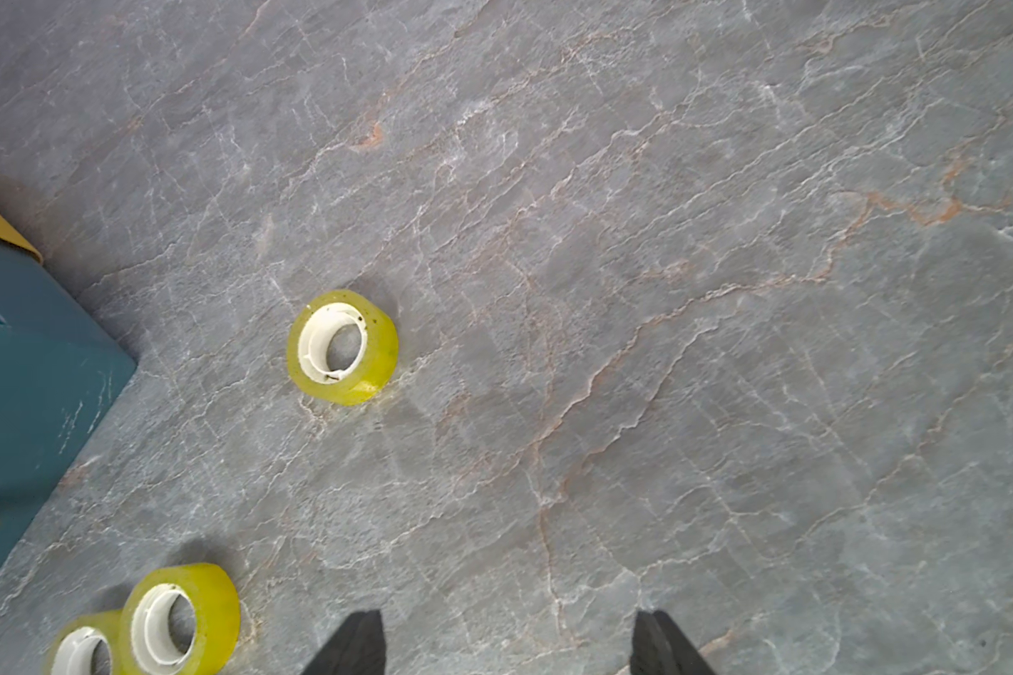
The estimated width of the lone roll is 5.2 cm.
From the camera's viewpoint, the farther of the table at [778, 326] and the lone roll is the lone roll.
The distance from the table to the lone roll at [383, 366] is 16.7 cm.
